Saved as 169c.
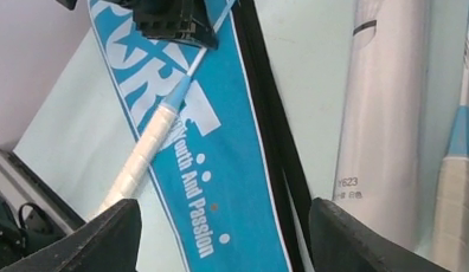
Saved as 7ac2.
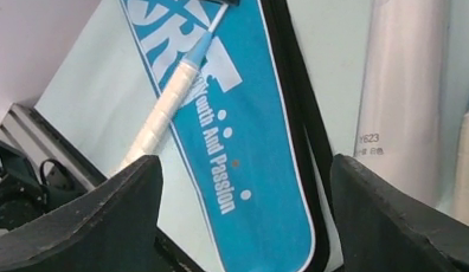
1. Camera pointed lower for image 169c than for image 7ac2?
no
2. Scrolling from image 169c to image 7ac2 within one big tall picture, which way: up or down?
down
